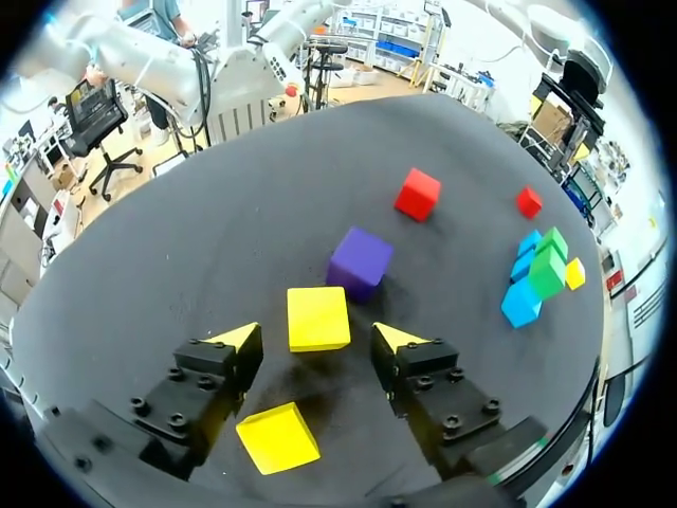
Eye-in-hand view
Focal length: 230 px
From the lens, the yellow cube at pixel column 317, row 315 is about 10.7cm away.
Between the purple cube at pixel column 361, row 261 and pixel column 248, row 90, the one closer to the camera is the purple cube at pixel column 361, row 261.
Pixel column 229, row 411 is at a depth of 5.9cm.
